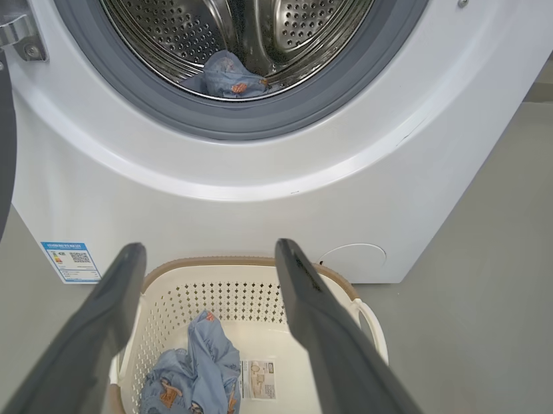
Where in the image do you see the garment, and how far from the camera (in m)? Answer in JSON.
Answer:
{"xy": [193, 387], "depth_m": 0.379}

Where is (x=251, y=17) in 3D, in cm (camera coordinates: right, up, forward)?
(-4.4, 33.8, 57.2)

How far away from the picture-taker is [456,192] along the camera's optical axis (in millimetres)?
447

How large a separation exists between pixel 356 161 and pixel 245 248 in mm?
197

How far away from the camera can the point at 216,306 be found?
0.489 meters

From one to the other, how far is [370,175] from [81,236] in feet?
1.265

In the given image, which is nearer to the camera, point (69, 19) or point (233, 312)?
point (69, 19)

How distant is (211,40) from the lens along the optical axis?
1.914 feet

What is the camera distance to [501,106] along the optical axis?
363 millimetres

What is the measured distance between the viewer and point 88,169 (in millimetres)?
343

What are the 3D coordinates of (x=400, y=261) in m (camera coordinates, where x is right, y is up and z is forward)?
(0.187, -0.084, 0.547)

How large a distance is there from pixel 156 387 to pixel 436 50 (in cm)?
46.8

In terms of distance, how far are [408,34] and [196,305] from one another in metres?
0.417

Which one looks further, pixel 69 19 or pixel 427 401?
pixel 427 401

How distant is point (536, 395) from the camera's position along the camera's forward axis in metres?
0.500

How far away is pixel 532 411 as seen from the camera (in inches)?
19.03

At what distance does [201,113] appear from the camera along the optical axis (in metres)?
0.345

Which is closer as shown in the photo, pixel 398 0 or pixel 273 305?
pixel 398 0
